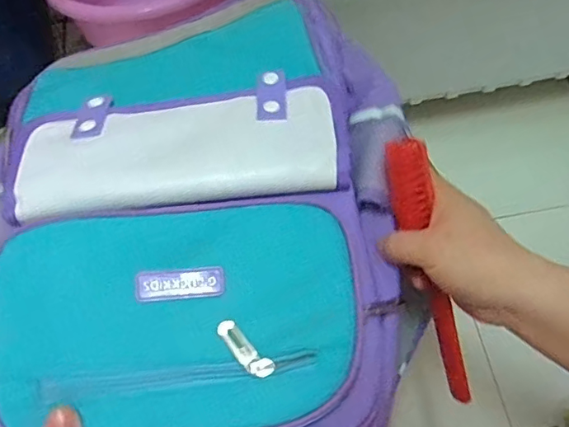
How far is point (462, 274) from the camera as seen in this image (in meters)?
0.346

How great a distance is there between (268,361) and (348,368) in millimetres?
51

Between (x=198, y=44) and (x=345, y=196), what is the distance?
0.662ft

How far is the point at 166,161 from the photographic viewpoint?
0.404 meters

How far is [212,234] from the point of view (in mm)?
364

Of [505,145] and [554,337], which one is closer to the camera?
[554,337]

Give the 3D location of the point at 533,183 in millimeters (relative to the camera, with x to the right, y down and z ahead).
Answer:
(423, -51, 888)

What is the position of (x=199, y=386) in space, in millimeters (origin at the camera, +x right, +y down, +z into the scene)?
(-55, 111, 338)

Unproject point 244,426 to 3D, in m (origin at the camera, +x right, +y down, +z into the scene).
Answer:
(-0.025, 0.135, 0.331)

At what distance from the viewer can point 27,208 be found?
38.0 cm

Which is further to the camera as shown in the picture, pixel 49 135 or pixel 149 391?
pixel 49 135

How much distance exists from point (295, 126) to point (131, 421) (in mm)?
239

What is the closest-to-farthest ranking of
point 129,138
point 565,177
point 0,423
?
point 0,423 → point 129,138 → point 565,177

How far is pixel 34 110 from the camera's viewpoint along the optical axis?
44.6cm

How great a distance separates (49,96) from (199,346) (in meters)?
0.268

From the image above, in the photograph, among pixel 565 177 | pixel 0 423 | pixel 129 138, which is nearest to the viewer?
pixel 0 423

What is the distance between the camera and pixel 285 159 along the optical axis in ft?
1.296

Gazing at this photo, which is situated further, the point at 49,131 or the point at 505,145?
the point at 505,145

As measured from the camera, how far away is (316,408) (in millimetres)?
330

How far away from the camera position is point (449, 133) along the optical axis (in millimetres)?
907

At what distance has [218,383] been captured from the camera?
338 mm

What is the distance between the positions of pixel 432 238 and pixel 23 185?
29.8 cm
